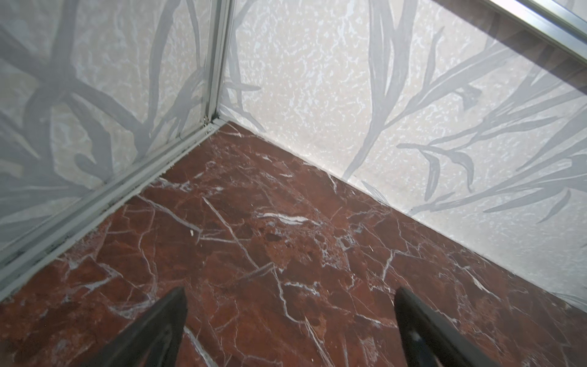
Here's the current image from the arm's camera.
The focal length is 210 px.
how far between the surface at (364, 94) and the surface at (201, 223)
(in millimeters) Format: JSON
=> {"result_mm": 398}
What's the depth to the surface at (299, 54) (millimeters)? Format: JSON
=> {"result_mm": 432}
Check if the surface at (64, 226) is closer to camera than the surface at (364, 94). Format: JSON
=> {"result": true}
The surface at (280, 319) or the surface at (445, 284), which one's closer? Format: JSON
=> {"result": "surface at (280, 319)"}
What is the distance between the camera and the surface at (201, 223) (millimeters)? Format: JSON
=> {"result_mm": 309}
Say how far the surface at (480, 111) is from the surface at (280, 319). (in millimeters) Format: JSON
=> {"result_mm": 510}
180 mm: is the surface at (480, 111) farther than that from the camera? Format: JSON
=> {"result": true}
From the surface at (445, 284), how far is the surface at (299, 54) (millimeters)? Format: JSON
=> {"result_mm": 538}
